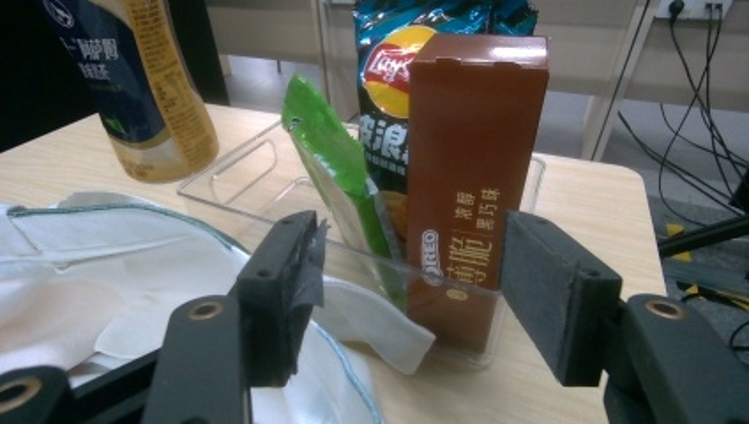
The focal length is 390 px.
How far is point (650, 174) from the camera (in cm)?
156.1
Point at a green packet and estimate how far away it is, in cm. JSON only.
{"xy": [331, 152], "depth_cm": 20.6}
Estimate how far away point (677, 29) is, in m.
1.167
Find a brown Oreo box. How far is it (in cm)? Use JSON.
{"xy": [479, 75], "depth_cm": 14.6}
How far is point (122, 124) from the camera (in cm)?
20.5
